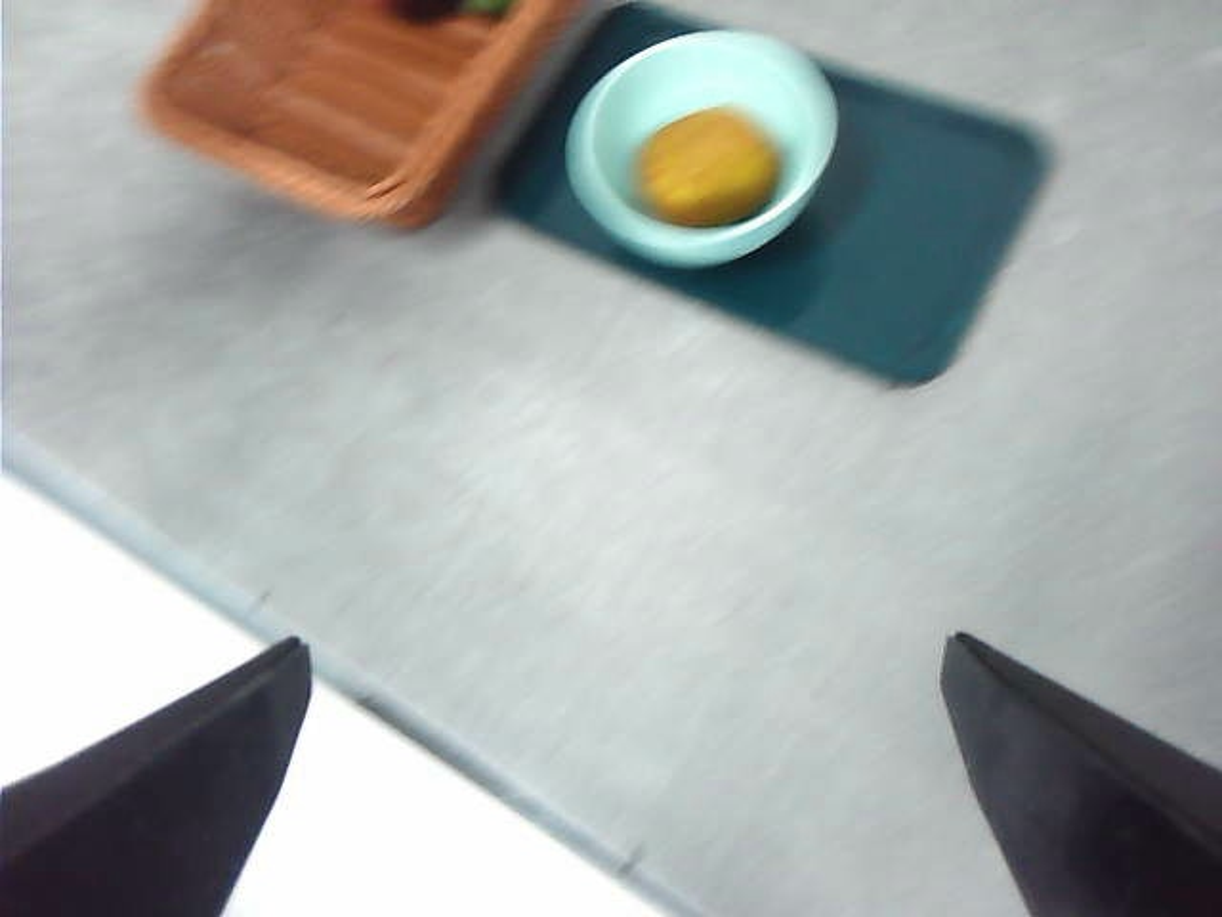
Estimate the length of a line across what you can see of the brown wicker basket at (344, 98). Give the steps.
Real size: about 19.3 cm
Opposite edges: (142, 114), (501, 114)
Size in the image = 501 - 142 = 359 px
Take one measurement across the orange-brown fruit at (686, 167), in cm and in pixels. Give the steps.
Real size: about 7.2 cm
Opposite edges: (634, 167), (779, 167)
Size in the image = 779 - 634 = 145 px
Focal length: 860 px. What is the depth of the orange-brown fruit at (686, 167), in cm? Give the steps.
Distance from the camera = focal length * real size / size in the image = 860 * 7.2 / 145 = 42.7 cm
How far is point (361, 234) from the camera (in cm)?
49.5
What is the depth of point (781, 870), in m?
0.351
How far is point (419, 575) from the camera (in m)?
0.419
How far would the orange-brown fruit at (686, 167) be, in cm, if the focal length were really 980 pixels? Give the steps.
Distance from the camera = focal length * real size / size in the image = 980 * 7.2 / 145 = 48.7 cm
